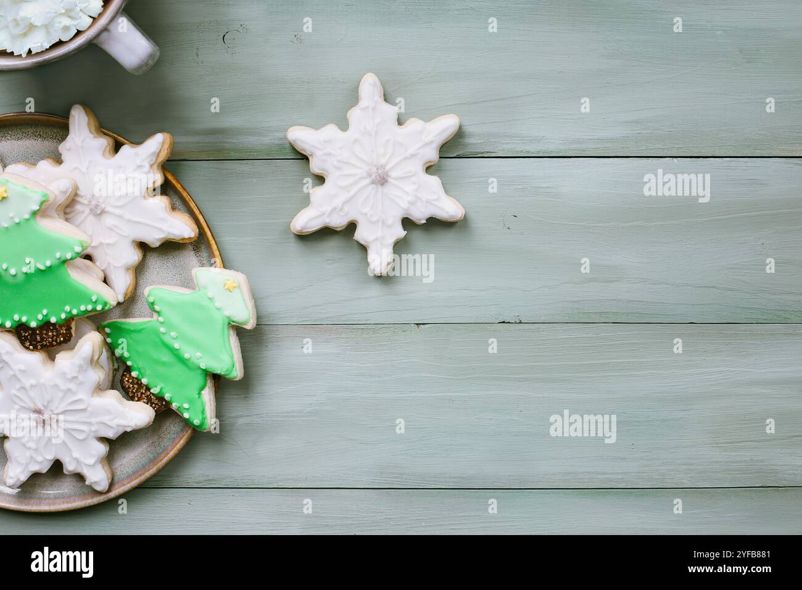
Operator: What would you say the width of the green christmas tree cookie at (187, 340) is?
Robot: 2.7 inches
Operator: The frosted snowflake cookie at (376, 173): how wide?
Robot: 3.5 inches
